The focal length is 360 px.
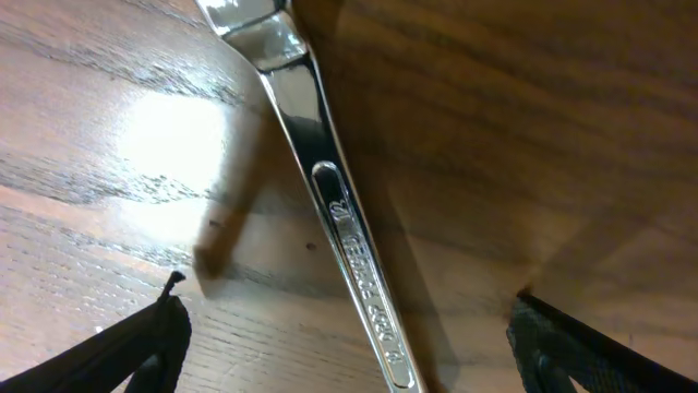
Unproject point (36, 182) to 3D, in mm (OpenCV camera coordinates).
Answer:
(-77, -3, 88)

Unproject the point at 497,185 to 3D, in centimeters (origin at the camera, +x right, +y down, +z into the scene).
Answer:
(3.3, -0.2, 7.6)

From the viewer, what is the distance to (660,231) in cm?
7.8

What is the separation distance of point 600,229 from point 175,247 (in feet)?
0.342

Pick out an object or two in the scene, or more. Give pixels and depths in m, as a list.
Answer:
- chrome wrench [339,207]: 0.080 m

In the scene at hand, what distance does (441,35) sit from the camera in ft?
0.205

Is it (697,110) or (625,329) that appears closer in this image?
(697,110)

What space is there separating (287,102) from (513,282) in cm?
7.0

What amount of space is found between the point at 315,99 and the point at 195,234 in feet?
0.161

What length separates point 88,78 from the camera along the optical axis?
2.87 inches

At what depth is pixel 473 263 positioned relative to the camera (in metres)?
0.087

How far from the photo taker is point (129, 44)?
0.226 ft

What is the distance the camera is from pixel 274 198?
0.084m

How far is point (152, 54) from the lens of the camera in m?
0.069

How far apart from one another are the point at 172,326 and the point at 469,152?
0.082m

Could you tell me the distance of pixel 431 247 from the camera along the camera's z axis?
3.39 inches

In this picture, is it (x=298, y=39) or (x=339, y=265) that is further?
(x=339, y=265)
